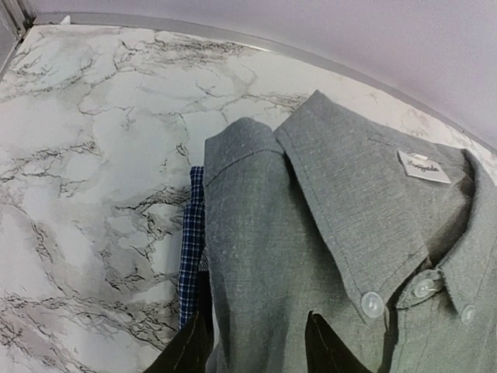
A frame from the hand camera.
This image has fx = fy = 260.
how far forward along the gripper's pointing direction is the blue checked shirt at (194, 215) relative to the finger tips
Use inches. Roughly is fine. Estimated 3 in.
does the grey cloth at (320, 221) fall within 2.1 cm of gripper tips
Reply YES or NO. NO.
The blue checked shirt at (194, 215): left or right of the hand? I'd say left.
